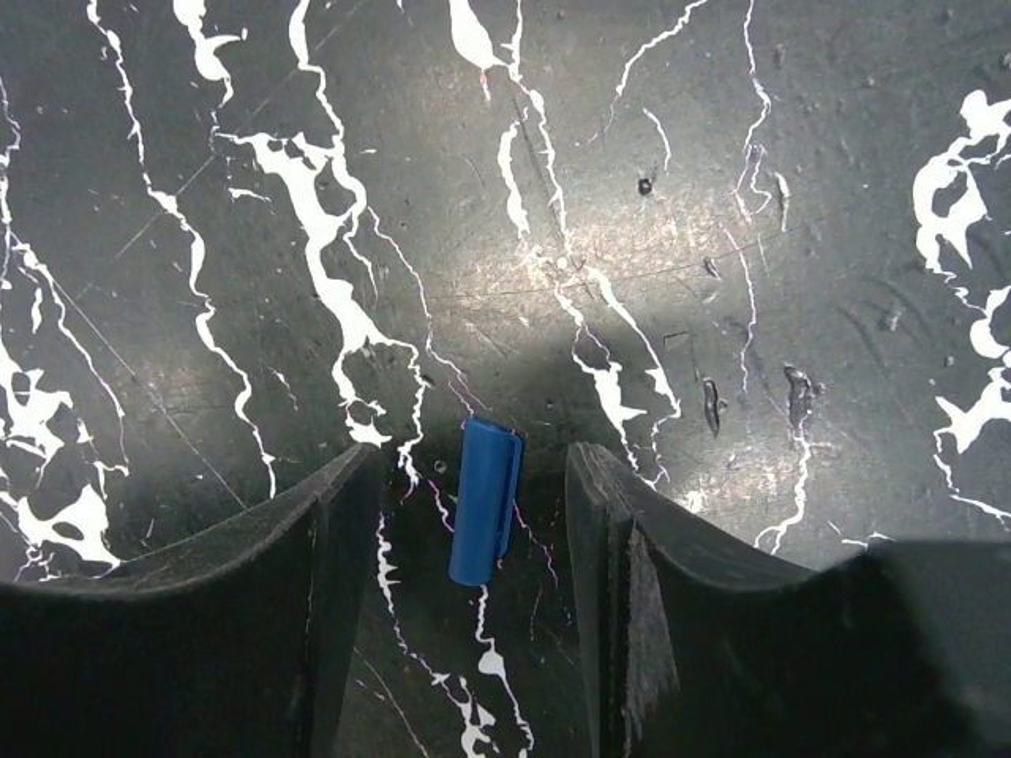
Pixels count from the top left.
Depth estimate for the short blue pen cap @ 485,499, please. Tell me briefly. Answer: Maybe 15 centimetres.
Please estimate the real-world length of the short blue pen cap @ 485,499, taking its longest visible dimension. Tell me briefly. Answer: About 4 centimetres.
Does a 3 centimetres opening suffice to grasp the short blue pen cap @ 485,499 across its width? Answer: Yes
